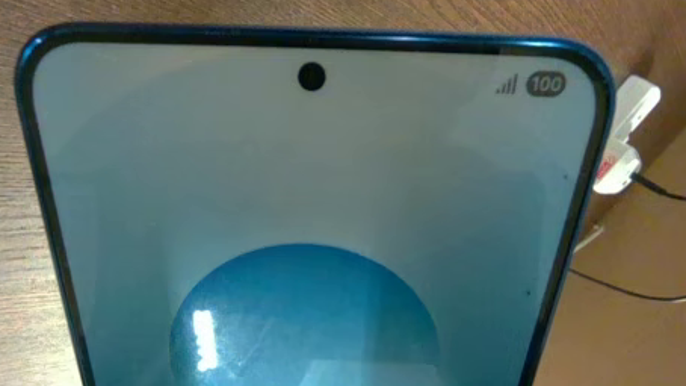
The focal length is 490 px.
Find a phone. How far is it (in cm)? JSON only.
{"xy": [315, 186], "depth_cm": 6.2}
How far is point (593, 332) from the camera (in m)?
0.81
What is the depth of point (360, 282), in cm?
6.9
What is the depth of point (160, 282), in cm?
6.9
